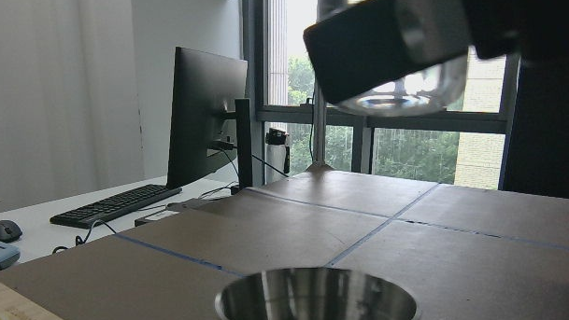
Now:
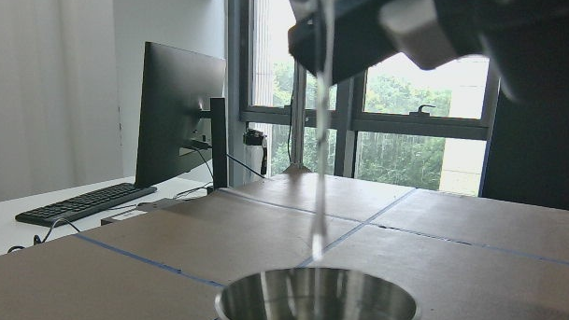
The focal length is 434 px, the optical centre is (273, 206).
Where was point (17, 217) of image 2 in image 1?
[51, 220]
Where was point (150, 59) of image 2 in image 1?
[180, 63]
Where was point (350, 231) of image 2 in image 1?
[379, 227]
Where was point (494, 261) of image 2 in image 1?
[524, 253]
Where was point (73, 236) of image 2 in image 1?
[113, 236]
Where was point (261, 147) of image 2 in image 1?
[283, 146]
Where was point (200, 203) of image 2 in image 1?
[229, 203]
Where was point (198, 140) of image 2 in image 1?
[223, 141]
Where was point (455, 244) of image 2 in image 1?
[484, 237]
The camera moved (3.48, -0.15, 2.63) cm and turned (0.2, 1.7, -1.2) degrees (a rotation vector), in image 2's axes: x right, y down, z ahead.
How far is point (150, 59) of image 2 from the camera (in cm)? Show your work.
In image 1: (180, 63)
Lens distortion: small
With the camera's turn undone = (180, 63) rotated by (-0.2, -1.7, 1.2) degrees = (170, 62)
Parallax in x = 170 - 150 = 20 px
Pixels from centre = 170 - 273 = -103 px
Depth = (focal length × move right - pixels from centre × move ahead) / parallax = (434 × 3.48 - (-103) × 2.63) / 20 = (1510.32 - (-270.89)) / 20 = 1781.21 / 20 = 89.1 cm
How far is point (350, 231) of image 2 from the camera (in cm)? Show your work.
In image 1: (379, 227)
Lens distortion: small
With the camera's turn undone = (379, 227) rotated by (-0.2, -1.7, 1.2) degrees = (365, 230)
Parallax in x = 365 - 350 = 15 px
Pixels from centre = 365 - 273 = 92 px
Depth = (focal length × move right - pixels from centre × move ahead) / parallax = (434 × 3.48 - 92 × 2.63) / 15 = (1510.32 - 241.96) / 15 = 1268.36 / 15 = 84.6 cm
